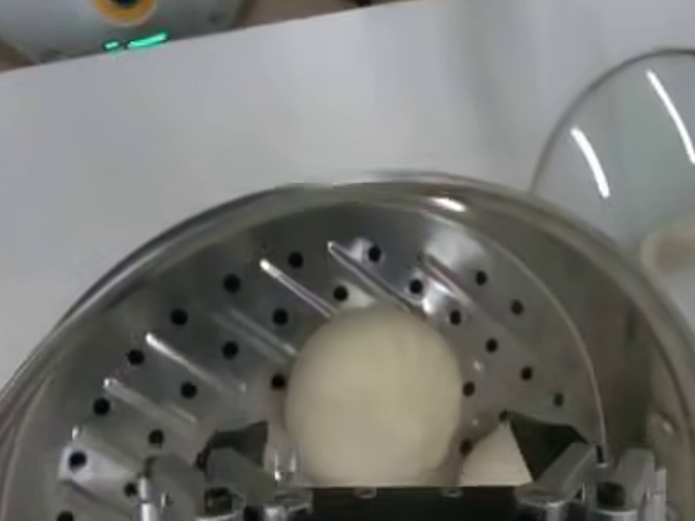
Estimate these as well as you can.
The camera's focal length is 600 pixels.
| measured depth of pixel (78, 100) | 14 inches |
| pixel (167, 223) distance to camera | 15 inches |
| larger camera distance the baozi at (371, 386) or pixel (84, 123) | pixel (84, 123) |
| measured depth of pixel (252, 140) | 16 inches |
